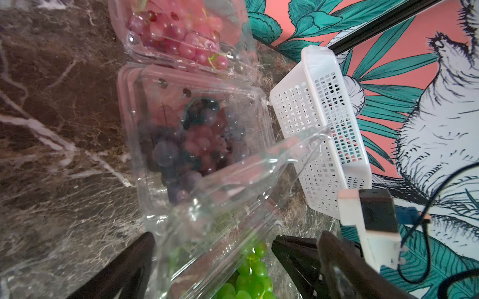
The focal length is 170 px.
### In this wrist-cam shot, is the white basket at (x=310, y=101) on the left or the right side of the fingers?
From what I can see, right.

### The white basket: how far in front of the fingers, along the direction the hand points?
23.4 centimeters or so.

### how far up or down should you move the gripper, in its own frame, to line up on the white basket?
Just 1.9 centimeters up.

